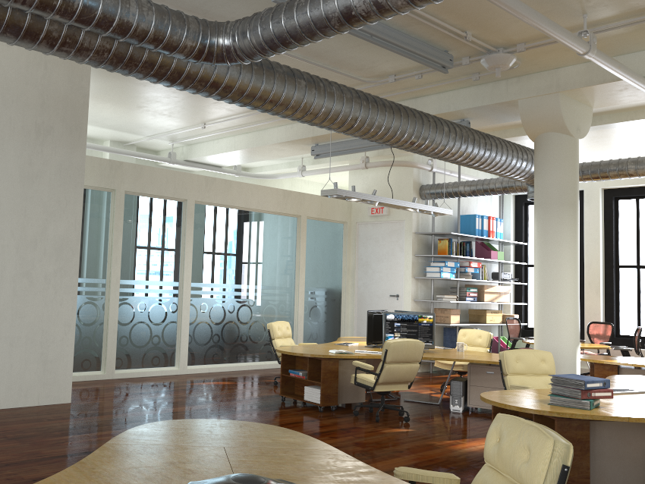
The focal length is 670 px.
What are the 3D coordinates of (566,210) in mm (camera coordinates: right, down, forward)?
(3017, -406, 9131)

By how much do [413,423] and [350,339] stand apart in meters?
3.26

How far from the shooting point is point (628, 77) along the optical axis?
7963mm

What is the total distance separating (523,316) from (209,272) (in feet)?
26.5

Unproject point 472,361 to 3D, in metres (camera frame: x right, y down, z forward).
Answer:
(1.92, 1.56, 9.35)

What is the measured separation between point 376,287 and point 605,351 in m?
4.87

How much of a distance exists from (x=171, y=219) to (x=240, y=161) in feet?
9.93

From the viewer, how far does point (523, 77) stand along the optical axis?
920 cm

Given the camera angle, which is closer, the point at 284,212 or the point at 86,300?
the point at 86,300

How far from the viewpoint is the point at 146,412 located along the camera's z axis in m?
7.98

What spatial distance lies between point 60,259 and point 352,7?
534 centimetres

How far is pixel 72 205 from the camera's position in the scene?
27.0ft

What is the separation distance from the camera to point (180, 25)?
16.3ft

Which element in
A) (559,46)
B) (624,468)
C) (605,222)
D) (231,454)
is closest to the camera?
(231,454)

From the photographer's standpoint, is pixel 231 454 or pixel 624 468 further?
pixel 624 468

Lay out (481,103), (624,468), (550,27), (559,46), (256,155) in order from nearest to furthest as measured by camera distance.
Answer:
(624,468) < (550,27) < (559,46) < (481,103) < (256,155)

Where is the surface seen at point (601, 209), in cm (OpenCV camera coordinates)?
(581, -70, 1551)

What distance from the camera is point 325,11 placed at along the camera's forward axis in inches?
181

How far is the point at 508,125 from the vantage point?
11.9 metres

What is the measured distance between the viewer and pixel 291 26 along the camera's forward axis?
4818 mm

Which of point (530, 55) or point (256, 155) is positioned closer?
point (530, 55)

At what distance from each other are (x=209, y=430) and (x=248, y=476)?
1251 millimetres

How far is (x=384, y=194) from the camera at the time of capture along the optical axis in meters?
14.5
